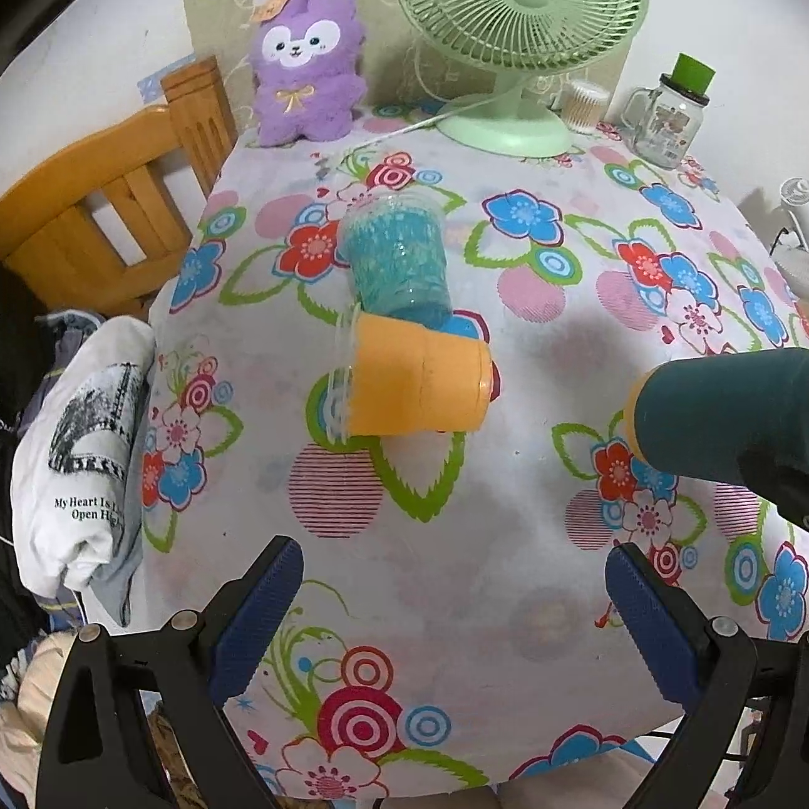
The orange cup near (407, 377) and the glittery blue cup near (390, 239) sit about 0.096 meters from each other.
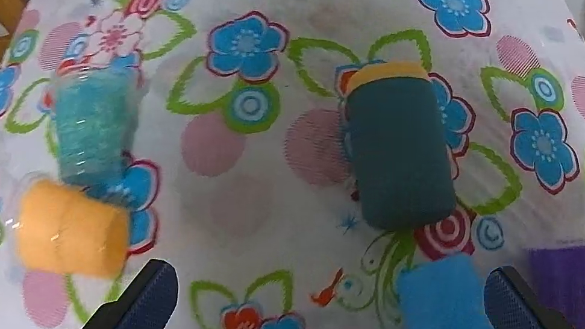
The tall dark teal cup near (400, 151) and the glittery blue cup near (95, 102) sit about 0.220 meters from each other.
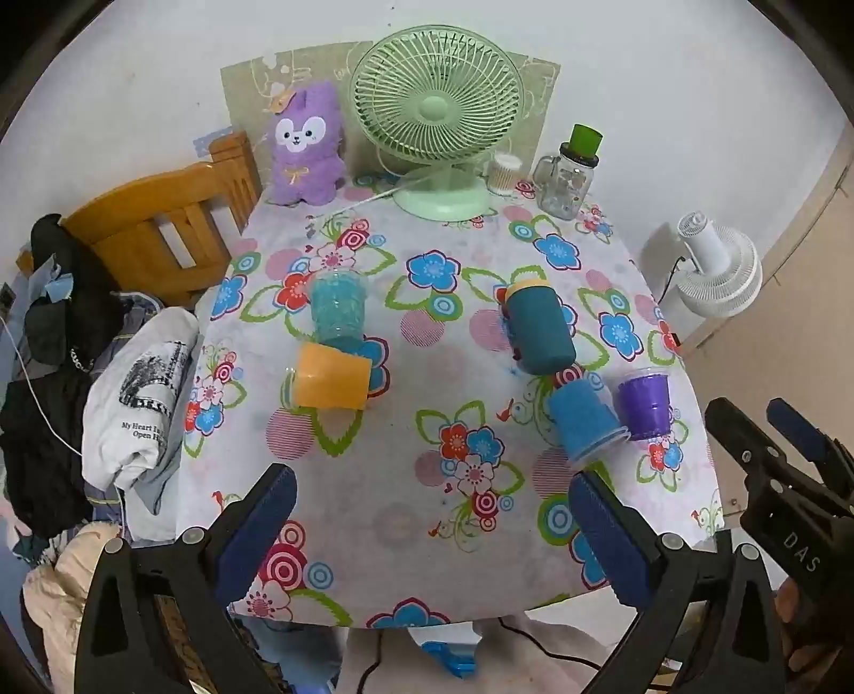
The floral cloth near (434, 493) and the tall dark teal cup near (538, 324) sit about 0.218 meters from each other.
